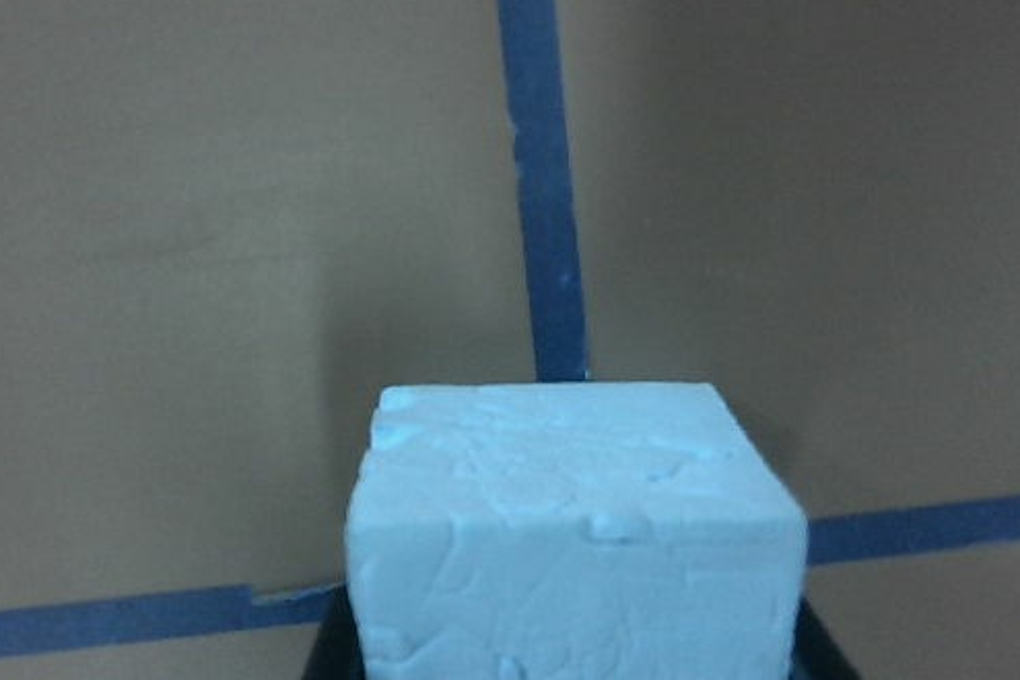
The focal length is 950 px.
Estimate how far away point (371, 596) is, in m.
0.131
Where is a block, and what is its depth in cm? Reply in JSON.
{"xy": [575, 557], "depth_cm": 13.2}
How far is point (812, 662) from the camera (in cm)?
13.3
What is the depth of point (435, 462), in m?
0.145
